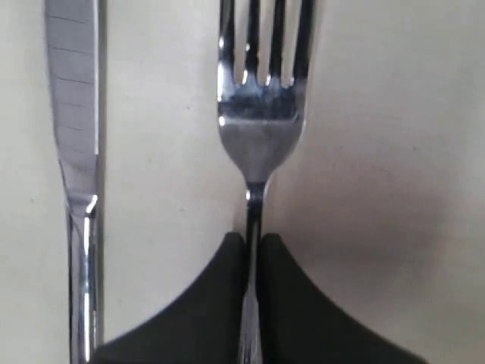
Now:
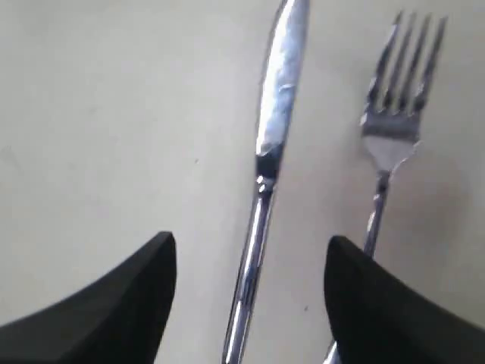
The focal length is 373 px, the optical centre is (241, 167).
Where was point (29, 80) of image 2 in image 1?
out of view
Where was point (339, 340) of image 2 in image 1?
on the gripper
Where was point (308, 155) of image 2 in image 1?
[142, 158]
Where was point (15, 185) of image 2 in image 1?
out of view
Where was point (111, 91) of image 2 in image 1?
out of view
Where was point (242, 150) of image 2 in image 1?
[40, 157]
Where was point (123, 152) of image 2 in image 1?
out of view
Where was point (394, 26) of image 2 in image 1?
out of view
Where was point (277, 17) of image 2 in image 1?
out of view
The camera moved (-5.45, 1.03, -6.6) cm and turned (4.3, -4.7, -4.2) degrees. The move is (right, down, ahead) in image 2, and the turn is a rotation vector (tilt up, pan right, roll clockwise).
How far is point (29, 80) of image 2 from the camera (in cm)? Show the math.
Match in image 1: out of view, so can't triangulate
Estimated depth: about 20.7 cm
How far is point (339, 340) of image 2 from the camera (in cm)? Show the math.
Match in image 1: it moves with the camera, so can't triangulate
Estimated depth: about 10.5 cm
